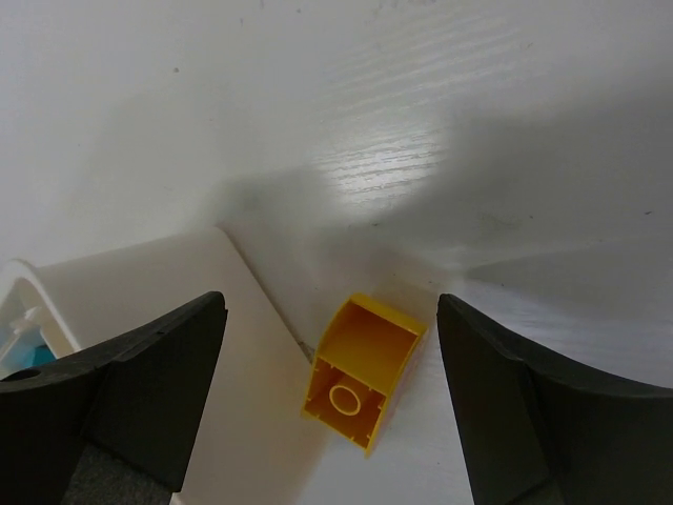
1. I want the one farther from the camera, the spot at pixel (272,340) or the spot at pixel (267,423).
spot at pixel (272,340)
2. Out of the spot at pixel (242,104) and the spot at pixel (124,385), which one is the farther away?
spot at pixel (242,104)
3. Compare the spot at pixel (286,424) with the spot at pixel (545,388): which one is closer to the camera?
spot at pixel (545,388)
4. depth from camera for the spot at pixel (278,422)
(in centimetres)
17.4
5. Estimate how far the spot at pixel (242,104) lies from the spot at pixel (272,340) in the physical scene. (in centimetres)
10.9
